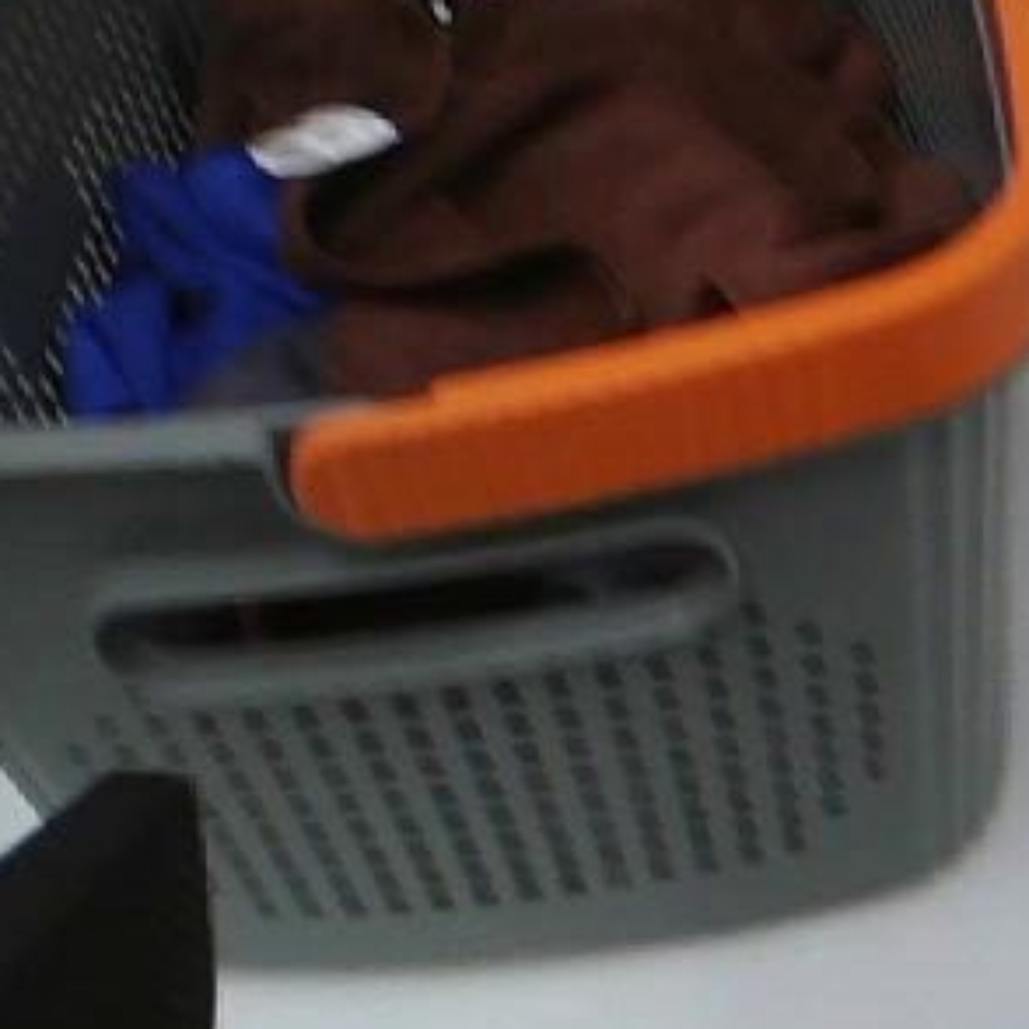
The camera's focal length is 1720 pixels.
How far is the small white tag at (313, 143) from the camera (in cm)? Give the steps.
Real size: about 3.5 cm
Edges: (258, 164), (380, 120)
Size in pixels = sqrt((380 - 258)^2 + (164 - 120)^2) = 130 px
Depth = focal length * real size / size in pixels = 1720 * 3.5 / 130 = 46.3 cm
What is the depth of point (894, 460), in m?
0.319
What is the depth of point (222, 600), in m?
0.349
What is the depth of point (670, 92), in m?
0.515
